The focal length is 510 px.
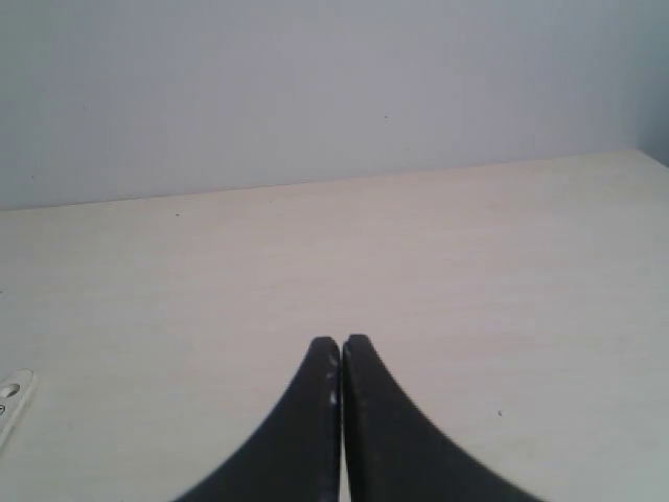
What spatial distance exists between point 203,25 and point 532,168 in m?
0.444

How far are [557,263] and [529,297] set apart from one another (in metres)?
0.066

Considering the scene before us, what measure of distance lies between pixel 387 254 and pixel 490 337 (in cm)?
14.6

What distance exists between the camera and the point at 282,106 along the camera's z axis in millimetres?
632

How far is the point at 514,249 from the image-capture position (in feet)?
1.691

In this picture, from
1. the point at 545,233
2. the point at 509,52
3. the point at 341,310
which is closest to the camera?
the point at 341,310

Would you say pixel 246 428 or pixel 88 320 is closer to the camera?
pixel 246 428

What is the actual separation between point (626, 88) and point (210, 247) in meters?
0.543

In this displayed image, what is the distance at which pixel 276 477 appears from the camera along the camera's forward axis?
66 mm

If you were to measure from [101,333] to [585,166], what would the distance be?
598mm

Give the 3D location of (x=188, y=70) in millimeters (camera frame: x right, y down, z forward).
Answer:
(-168, -185, 602)

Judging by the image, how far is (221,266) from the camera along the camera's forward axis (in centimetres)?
52.3

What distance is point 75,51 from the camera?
585 mm

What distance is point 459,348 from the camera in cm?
40.0

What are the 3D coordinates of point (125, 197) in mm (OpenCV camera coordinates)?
(-274, -43, 686)

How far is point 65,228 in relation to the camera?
614 millimetres

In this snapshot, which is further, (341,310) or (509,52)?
(509,52)

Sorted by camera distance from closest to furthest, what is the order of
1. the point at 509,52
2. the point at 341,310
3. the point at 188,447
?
the point at 188,447 < the point at 341,310 < the point at 509,52

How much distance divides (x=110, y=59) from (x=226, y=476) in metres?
0.619

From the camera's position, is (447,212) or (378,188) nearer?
(447,212)

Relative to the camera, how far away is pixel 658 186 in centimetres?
61.6

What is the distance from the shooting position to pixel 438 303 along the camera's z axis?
44.8cm

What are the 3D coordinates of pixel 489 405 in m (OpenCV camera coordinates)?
(0.106, 0.119, 0.352)
